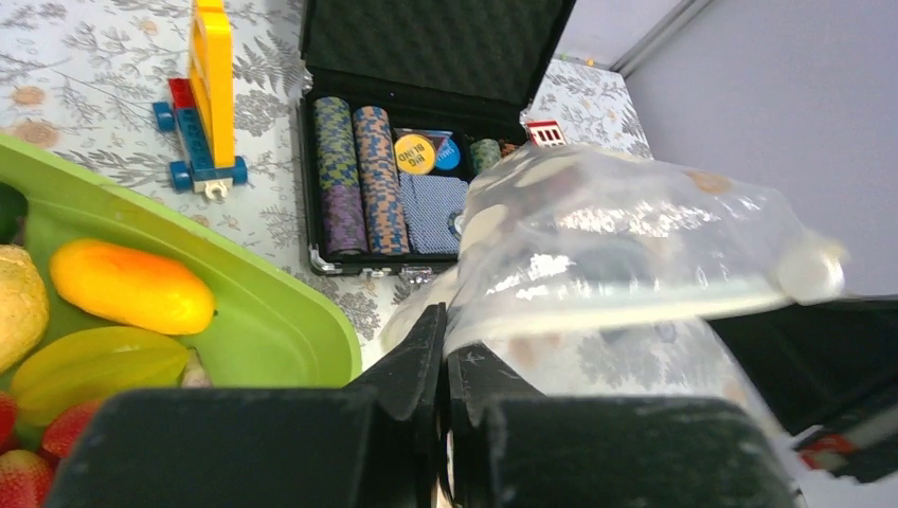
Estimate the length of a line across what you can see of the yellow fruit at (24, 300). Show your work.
True size ≈ 7.0 cm
Edges: (24, 250), (24, 354)
Size in pixels = 354 - 250 = 104 px
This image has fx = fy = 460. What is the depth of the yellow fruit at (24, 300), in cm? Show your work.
Distance from the camera = focal length · true size / size in pixels = 460 · 7.0 / 104 = 31.0 cm
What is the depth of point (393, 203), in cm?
45.6
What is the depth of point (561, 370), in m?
0.53
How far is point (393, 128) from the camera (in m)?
0.53
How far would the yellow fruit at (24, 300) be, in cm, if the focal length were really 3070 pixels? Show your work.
Distance from the camera = focal length · true size / size in pixels = 3070 · 7.0 / 104 = 206.6 cm
